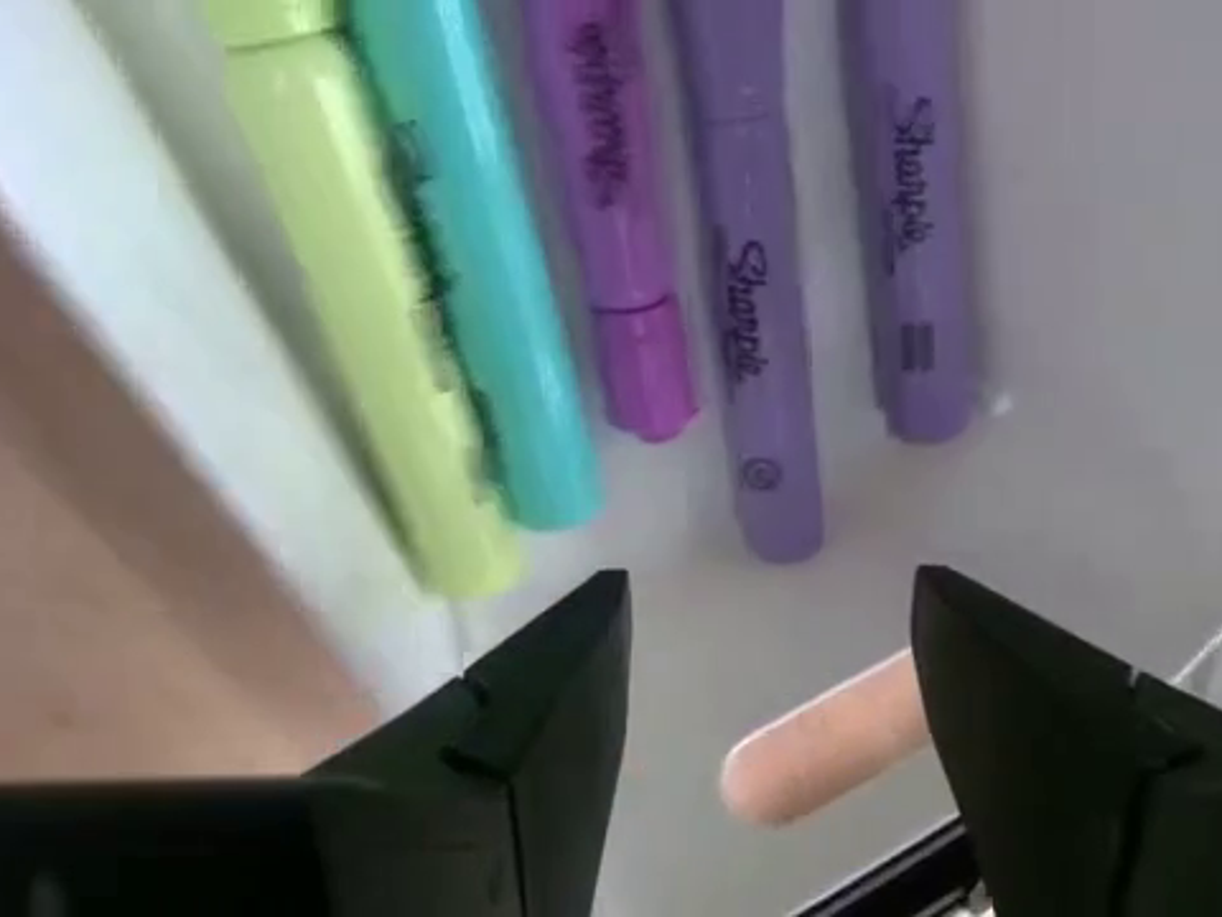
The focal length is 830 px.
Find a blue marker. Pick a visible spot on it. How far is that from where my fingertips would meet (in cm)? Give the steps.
Where the fingertips would meet: at (777, 602), depth: about 10.9 cm
Blue marker: at (446, 67), depth: about 10.9 cm
Ahead = object depth - fingertip depth = 10.9 - 10.9 = 0.0 cm
Right of the fingertips: about -4.4 cm
Down from the fingertips: about -7.1 cm
Straight-line distance = sqrt(ahead^2 + right^2 + down^2) = sqrt(0.0^2 + (-4.4)^2 + (-7.1)^2) = 8.4 cm
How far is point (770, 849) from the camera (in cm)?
14.7
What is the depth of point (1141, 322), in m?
0.136
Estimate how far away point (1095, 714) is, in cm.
6.6
